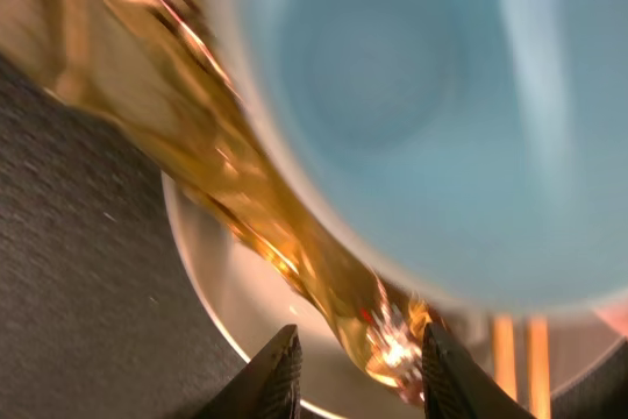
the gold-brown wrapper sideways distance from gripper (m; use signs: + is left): 0.05
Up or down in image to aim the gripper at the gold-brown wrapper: up
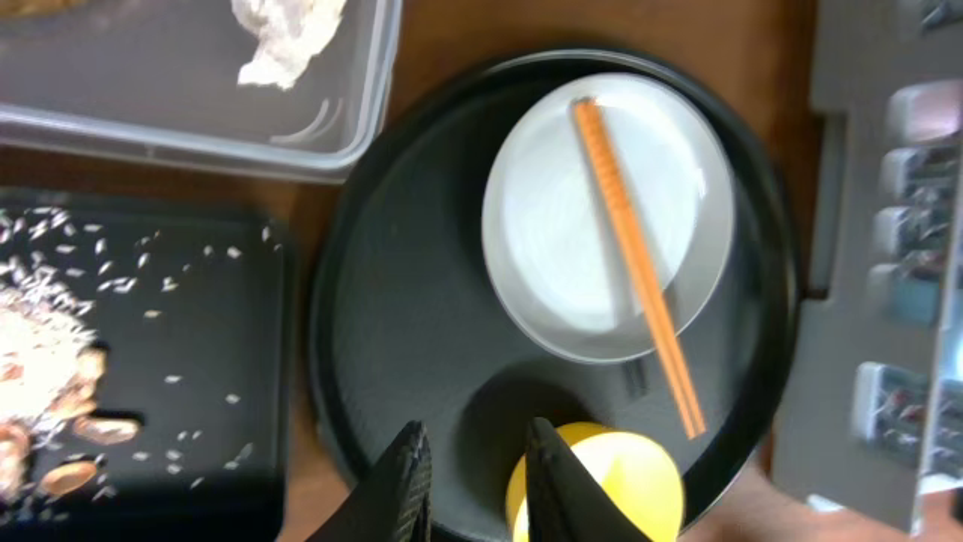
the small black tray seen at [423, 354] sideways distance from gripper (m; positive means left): 0.04
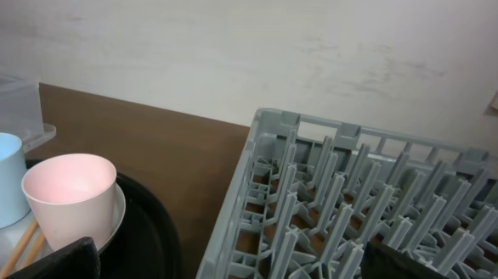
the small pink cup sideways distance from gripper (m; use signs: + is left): 0.16
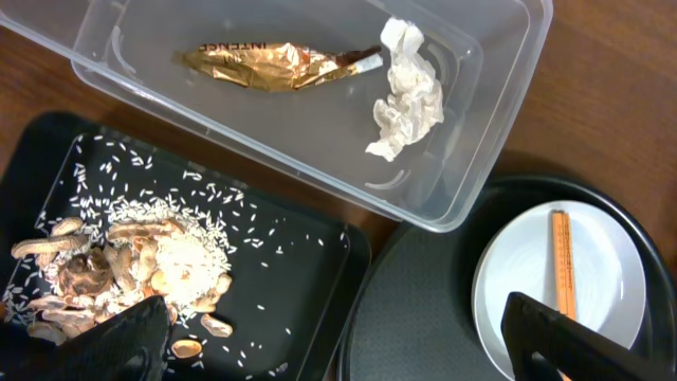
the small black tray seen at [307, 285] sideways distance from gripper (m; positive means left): 0.03
